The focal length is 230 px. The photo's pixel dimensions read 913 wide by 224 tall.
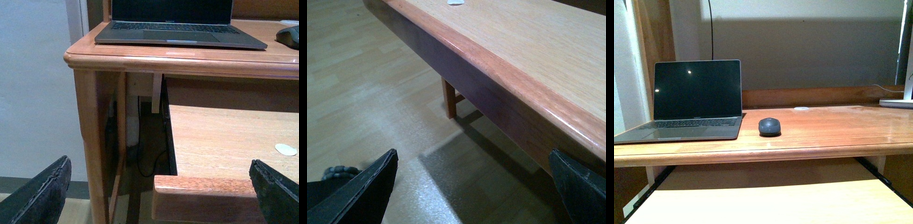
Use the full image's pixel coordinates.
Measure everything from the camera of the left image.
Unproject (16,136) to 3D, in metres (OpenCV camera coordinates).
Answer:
(-0.463, 0.083, 0.759)

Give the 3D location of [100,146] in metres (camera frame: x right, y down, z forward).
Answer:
(-0.100, 0.069, 0.449)

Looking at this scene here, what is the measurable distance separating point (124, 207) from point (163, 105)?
0.664 m

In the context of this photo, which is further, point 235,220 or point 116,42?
point 116,42

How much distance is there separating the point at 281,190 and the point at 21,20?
0.692 meters

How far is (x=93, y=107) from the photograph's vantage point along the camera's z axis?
0.397 meters

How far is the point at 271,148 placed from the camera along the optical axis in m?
0.295

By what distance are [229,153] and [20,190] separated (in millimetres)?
253

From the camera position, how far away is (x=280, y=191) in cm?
8.3

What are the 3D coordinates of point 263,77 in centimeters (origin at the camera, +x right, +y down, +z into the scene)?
(17.0, -5.2, 34.4)

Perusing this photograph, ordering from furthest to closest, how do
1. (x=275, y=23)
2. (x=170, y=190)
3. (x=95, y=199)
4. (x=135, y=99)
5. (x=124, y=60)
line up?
(x=135, y=99)
(x=275, y=23)
(x=95, y=199)
(x=124, y=60)
(x=170, y=190)

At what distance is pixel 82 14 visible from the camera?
1.943ft

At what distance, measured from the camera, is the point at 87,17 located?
1.955 ft

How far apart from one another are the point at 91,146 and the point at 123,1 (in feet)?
1.228

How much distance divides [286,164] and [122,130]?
2.476ft

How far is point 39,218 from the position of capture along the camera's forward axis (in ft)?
0.238

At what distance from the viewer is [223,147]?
0.956ft

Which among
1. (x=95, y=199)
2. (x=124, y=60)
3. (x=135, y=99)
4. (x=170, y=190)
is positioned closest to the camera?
(x=170, y=190)

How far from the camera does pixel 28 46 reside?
62.0 centimetres

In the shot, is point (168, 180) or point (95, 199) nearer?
point (168, 180)

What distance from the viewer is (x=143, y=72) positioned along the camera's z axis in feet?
1.133

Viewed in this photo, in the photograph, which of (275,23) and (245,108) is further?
(275,23)

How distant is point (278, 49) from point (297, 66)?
0.087m
